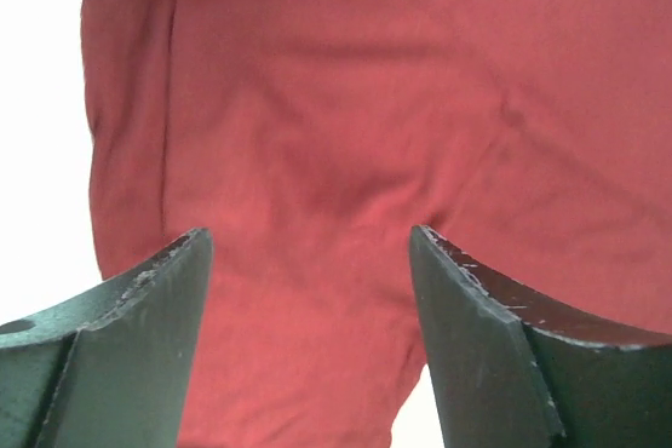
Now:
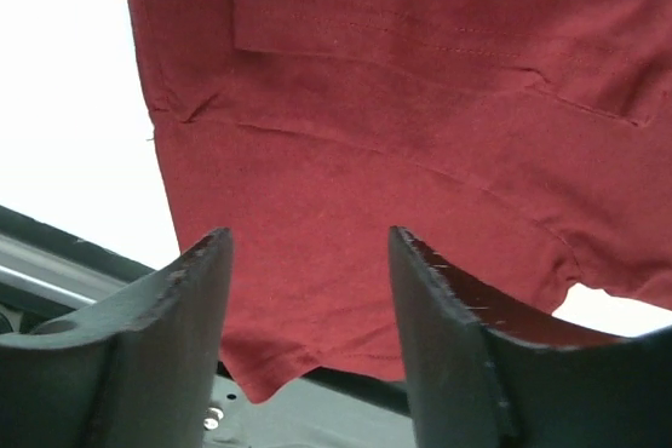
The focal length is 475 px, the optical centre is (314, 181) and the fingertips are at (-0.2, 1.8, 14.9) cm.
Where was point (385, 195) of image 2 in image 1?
[280, 319]
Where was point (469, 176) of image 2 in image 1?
[336, 297]
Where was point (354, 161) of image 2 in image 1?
[254, 298]
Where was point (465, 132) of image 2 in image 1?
[329, 269]
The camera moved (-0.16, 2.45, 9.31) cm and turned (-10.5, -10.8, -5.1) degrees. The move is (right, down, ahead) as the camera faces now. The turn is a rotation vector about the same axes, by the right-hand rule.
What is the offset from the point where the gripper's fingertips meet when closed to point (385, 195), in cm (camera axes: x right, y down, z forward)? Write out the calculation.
Same point in image 1: (280, 319)
Lens distortion: small
Corrected for the turn = (280, 319) rotated by (10.5, 10.8, 5.1) degrees = (362, 229)
Shift in y = 229 - 195 = 34 px
Pixels from centre = 229 - 181 = 48 px
Depth = (focal length * move down - pixels from centre * move ahead) / shift = (475 * 2.45 - 48 * 9.31) / 34 = (1163.75 - 446.88) / 34 = 716.87 / 34 = 21.1 cm
Right of the camera = (x - centre x) * depth / focal length = (385 - 314) * 21.1 / 475 = 3.2 cm
Down from the camera = (y - centre y) * depth / focal length = (195 - 181) * 21.1 / 475 = 0.6 cm
Offset = (right, down, depth) - fingertips = (3.2, 0.6, 21.1) - (-0.2, 1.8, 14.9) = (3.4, -1.2, 6.2) cm
Between the fingers? no
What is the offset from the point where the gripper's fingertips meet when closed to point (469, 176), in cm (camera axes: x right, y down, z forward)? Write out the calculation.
Same point in image 1: (336, 297)
Lens distortion: small
Corrected for the turn = (336, 297) rotated by (10.5, 10.8, 5.1) degrees = (419, 215)
Shift in x = 419 - 469 = -50 px
Pixels from centre = 419 - 314 = 105 px
Depth = (focal length * move right - pixels from centre * move ahead) / shift = (475 * (-0.16) - 105 * 9.31) / (-50) = (-76 - 977.55) / (-50) = -1053.55 / (-50) = 21.1 cm
Right of the camera = (x - centre x) * depth / focal length = (469 - 314) * 21.1 / 475 = 6.9 cm
Down from the camera = (y - centre y) * depth / focal length = (176 - 181) * 21.1 / 475 = -0.2 cm
Offset = (right, down, depth) - fingertips = (6.9, -0.2, 21.1) - (-0.2, 1.8, 14.9) = (7.1, -2.0, 6.2) cm
Between the fingers? no
